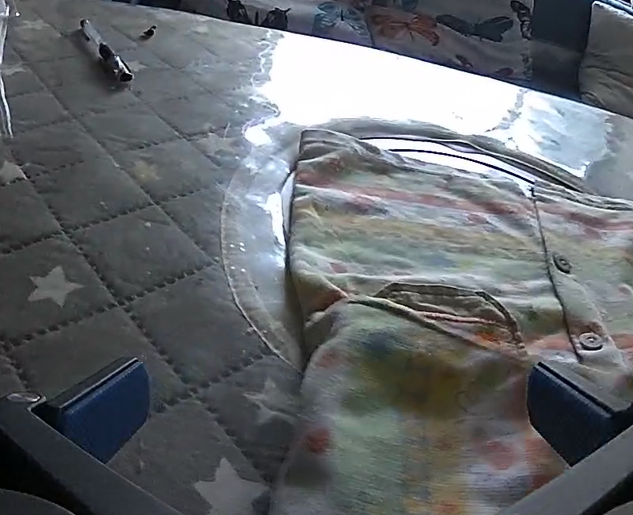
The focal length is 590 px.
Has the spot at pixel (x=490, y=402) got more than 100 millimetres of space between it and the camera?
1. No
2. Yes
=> 2
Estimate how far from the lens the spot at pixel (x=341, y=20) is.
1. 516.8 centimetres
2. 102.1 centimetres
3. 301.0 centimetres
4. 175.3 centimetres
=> 4
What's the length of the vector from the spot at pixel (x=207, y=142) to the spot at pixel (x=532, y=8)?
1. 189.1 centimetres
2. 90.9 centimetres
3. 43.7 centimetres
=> 1
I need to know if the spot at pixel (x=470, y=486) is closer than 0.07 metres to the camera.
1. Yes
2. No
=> 2
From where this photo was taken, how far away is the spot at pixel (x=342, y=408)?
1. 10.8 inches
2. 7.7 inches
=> 2
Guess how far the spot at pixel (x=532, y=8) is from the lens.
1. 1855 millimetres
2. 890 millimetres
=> 1
